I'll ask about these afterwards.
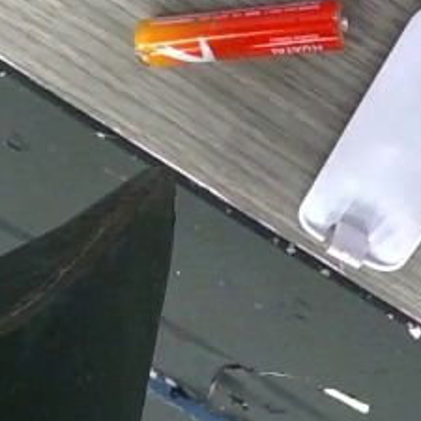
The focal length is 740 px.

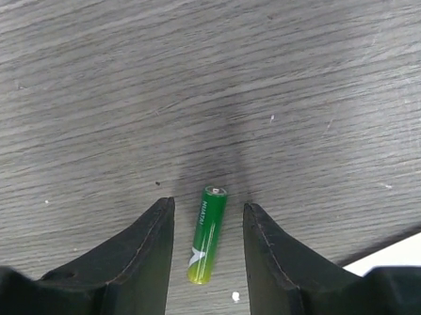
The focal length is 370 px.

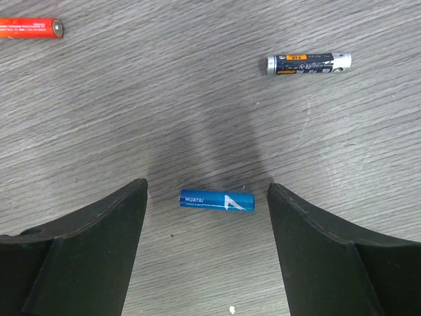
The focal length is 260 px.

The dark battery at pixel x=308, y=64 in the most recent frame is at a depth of 129 millimetres.
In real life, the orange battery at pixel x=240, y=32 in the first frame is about 44 millimetres long.
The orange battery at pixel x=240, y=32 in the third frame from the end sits 145 millimetres from the camera.
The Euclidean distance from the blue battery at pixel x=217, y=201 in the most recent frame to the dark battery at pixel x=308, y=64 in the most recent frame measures 87 millimetres.
